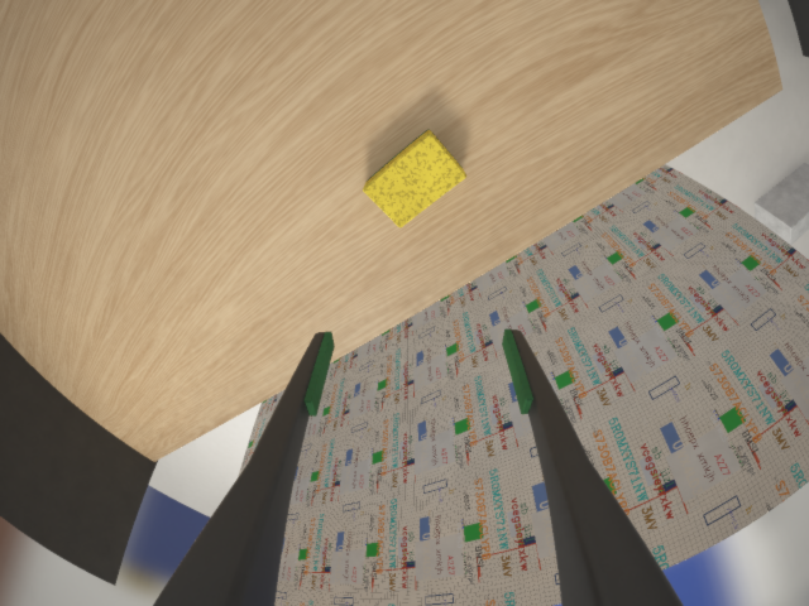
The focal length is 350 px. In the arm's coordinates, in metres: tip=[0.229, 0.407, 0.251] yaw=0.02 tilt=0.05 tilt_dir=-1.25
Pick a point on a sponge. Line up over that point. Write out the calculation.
Sponge: pixel (413, 178)
Where the gripper would land: (411, 161)
Error right in the image ≈ 0.003 m
Error up in the image ≈ -0.019 m
Image right, in the arm's axes = (cos(yaw), sin(yaw)) = (cos(0.02), sin(0.02)) = (1.000, 0.020)
Image up, in the arm's axes = (-sin(yaw), cos(yaw)) = (-0.020, 1.000)
Move = error right × image right + error up × image up = 0.003 × (1.000, 0.020) + (-0.019) × (-0.020, 1.000) = (0.003, -0.019) m
Goal = tip + move = (0.229, 0.407) + (0.003, -0.019) = (0.232, 0.388) m
Length of the move = √(0.003² + (-0.019)²) = 0.019 m
Lined up already (within 0.02 m)? 0.019 < 0.02, so yes
